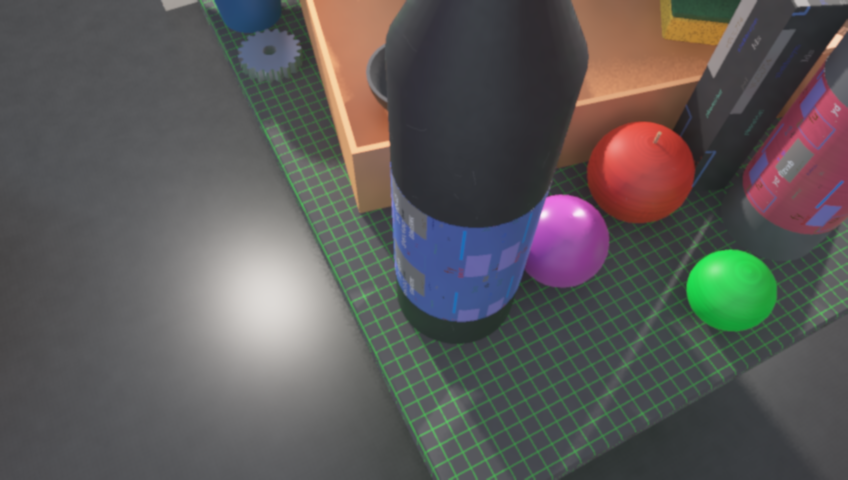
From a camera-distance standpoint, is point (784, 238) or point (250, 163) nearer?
point (784, 238)

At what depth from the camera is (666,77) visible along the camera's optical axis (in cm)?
58.3

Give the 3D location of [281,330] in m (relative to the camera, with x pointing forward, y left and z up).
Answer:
(1.323, 0.302, -0.192)

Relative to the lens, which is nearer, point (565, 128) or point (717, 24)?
point (565, 128)

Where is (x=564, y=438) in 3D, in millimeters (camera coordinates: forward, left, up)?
(412, -93, -131)

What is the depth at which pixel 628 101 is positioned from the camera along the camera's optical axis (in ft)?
1.57

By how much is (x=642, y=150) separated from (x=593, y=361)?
0.15 metres

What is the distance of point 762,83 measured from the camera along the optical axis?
1.355 ft

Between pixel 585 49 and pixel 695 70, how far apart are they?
385 mm

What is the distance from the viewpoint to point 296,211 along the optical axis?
1481 mm

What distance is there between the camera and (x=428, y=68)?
244mm

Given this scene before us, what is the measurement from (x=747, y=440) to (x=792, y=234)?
3.068 feet

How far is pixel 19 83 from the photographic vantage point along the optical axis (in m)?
1.68

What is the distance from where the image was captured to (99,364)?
50.33 inches

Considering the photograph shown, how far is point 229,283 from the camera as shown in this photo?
1.38 meters

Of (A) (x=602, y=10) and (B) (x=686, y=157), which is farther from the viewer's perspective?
(A) (x=602, y=10)

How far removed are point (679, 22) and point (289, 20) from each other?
37.7cm

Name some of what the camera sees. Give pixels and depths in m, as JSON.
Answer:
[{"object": "gear", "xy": [270, 56], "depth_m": 0.575}]
